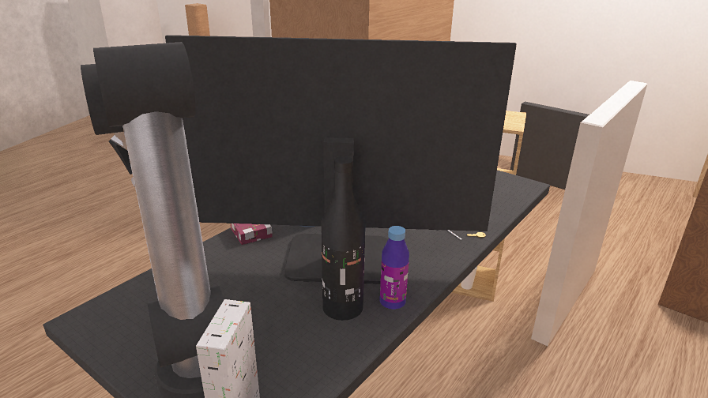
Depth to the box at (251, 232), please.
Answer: about 115.9 cm
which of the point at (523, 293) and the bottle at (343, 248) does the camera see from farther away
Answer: the point at (523, 293)
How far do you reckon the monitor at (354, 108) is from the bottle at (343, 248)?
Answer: about 26.4 cm
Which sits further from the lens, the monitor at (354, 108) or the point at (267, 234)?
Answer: the point at (267, 234)
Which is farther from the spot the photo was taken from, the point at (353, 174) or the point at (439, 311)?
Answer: the point at (439, 311)
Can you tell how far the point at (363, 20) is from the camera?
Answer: about 206.9 cm
